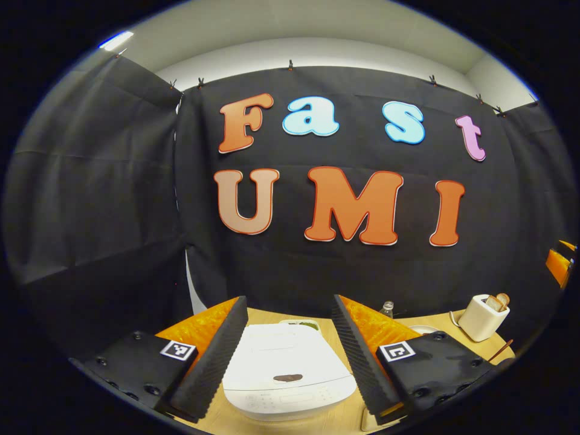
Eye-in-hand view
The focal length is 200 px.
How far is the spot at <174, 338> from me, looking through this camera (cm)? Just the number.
6.8

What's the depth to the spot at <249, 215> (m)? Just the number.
0.819

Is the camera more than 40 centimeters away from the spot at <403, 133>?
yep

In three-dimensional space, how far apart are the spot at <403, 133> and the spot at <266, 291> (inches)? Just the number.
37.8

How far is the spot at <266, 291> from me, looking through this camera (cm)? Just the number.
82.3

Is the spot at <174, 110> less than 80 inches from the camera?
yep

